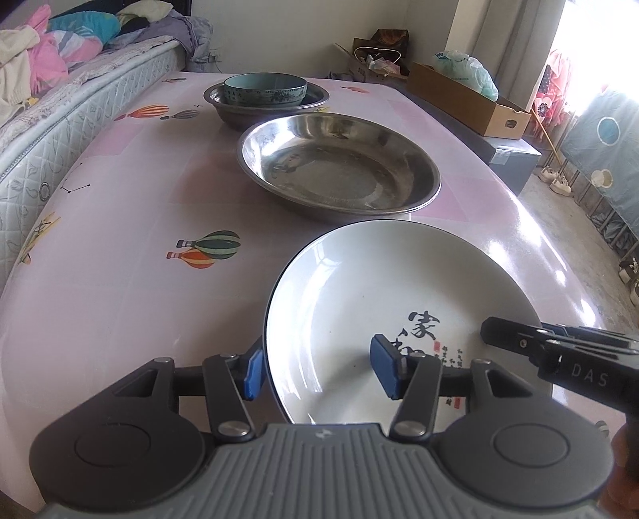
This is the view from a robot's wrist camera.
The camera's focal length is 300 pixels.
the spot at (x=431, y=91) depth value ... 32.3 in.
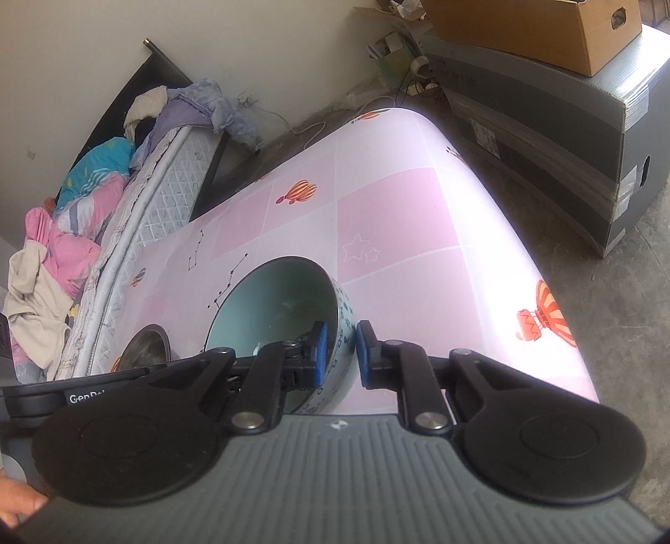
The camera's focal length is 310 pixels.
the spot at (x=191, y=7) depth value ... 40.8 in.
